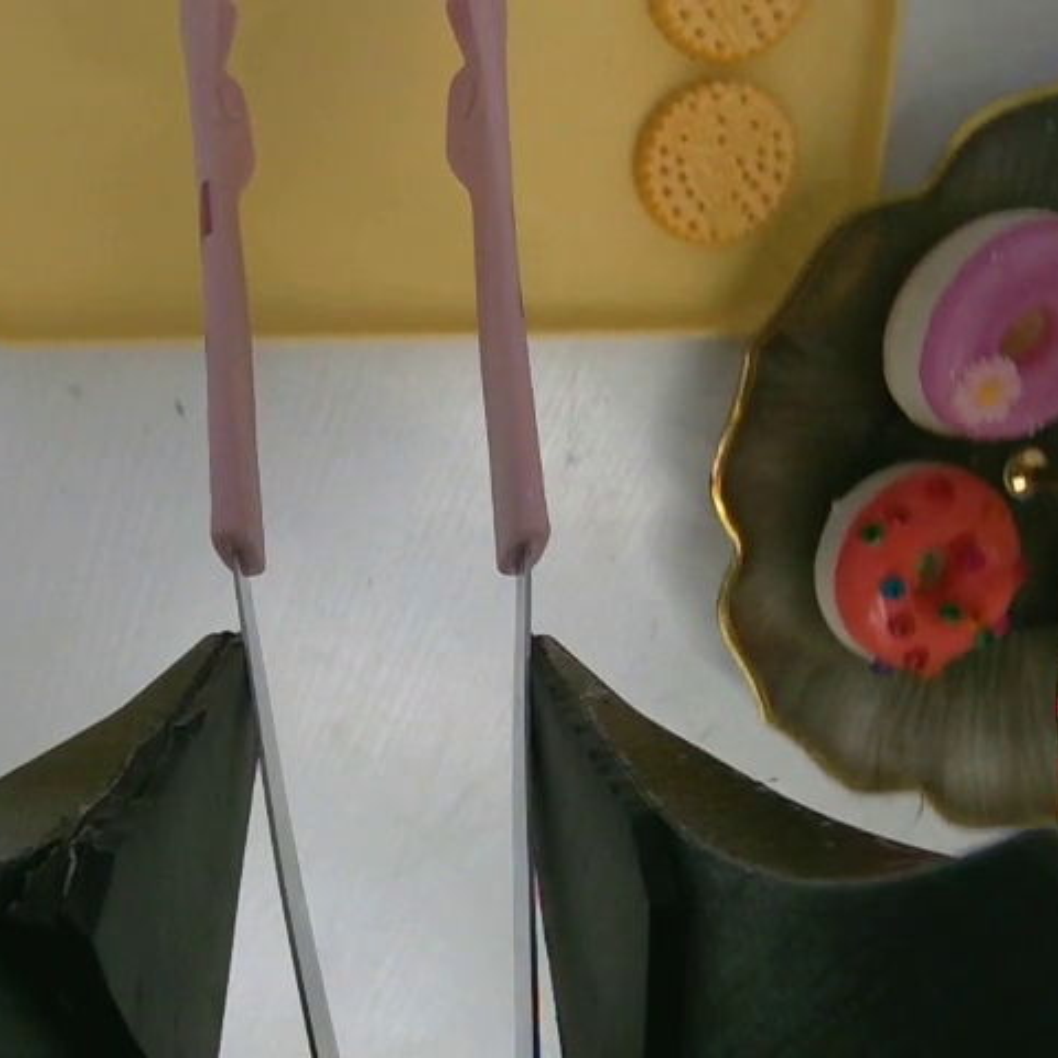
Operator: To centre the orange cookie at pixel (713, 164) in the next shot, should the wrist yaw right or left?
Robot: right
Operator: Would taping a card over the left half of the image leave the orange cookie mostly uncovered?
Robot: yes
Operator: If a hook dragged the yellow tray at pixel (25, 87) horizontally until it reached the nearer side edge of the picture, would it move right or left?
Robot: left
